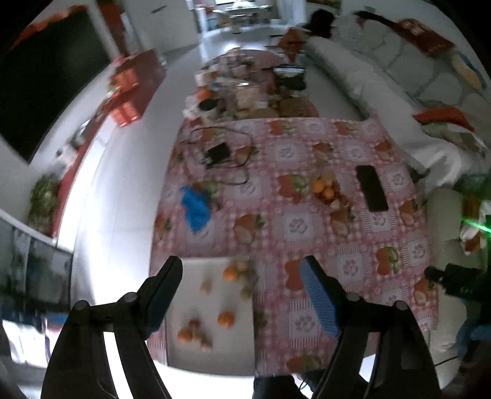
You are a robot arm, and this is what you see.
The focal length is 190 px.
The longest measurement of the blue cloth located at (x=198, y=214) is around 0.108 metres.
